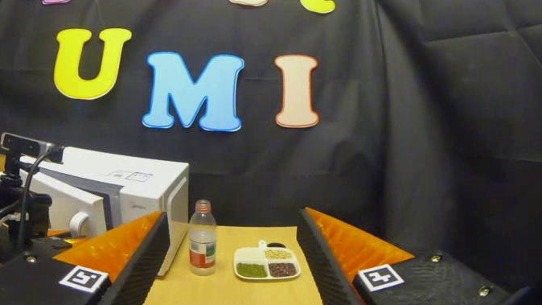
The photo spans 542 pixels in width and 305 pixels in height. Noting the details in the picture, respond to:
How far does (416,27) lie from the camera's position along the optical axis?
0.66 meters

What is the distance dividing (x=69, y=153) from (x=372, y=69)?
1065 millimetres

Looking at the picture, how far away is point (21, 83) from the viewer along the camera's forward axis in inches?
25.49

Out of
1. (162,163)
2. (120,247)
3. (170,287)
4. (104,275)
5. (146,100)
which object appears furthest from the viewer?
(146,100)

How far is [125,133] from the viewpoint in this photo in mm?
829

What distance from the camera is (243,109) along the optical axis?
2.901 ft

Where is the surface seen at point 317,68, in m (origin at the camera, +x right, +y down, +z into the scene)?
(0.179, -0.342, 0.898)

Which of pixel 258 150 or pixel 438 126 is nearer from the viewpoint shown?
pixel 438 126

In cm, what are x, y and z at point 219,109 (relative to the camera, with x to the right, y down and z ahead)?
(-18.0, -17.0, 87.2)

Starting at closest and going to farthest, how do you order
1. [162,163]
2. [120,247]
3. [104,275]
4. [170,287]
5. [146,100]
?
[104,275], [120,247], [170,287], [162,163], [146,100]

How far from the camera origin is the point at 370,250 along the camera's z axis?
4.38 inches

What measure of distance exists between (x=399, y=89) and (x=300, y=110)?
1.194 feet

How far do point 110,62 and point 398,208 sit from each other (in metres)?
1.19

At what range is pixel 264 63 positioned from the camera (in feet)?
2.85

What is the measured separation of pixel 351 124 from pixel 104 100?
0.93 meters

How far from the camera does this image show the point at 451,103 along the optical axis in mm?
599

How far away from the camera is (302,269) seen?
605mm

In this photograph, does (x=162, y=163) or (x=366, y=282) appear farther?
(x=162, y=163)

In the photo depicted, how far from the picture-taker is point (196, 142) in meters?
0.88

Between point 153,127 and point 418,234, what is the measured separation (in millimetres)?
1005

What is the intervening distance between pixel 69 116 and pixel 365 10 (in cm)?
127.9

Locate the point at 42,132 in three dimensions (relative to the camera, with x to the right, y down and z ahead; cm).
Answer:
(-88.9, -4.0, 72.1)

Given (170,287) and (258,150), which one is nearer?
(170,287)
